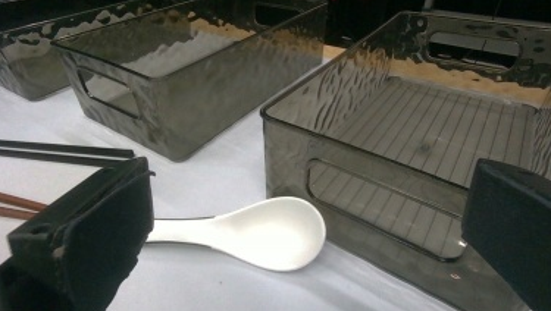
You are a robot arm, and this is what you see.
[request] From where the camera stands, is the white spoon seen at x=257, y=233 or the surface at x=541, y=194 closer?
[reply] surface at x=541, y=194
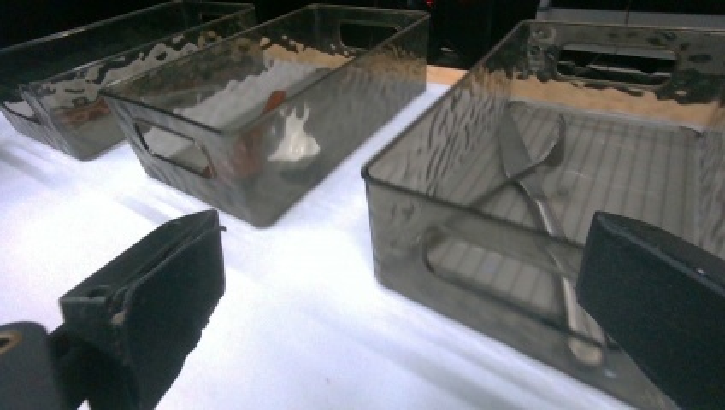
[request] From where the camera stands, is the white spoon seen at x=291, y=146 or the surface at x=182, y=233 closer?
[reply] surface at x=182, y=233
